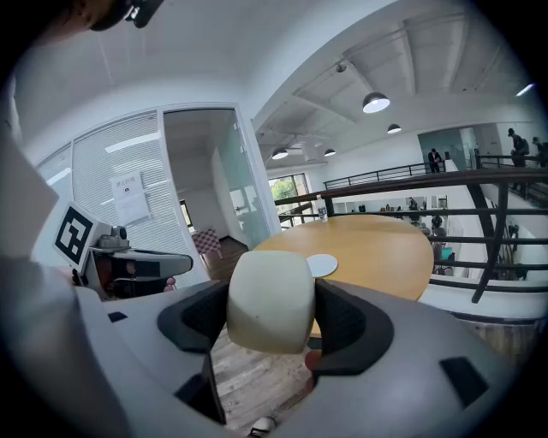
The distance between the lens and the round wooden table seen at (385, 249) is 43 centimetres.
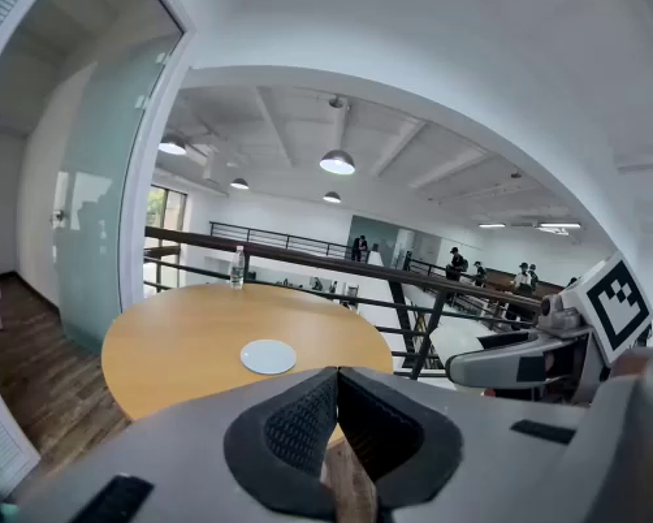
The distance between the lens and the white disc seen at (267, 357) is 49 centimetres.
